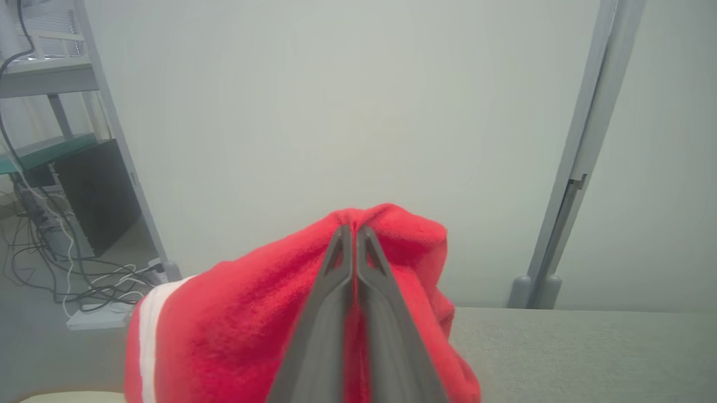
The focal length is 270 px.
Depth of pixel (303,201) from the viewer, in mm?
646 millimetres.
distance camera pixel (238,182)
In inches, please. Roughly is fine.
25 inches.
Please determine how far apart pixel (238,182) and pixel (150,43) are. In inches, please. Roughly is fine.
13 inches.
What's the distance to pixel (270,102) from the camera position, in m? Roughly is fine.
0.56 metres.
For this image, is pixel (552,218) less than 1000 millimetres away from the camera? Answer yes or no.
Yes.
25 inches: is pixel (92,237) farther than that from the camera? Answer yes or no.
Yes.
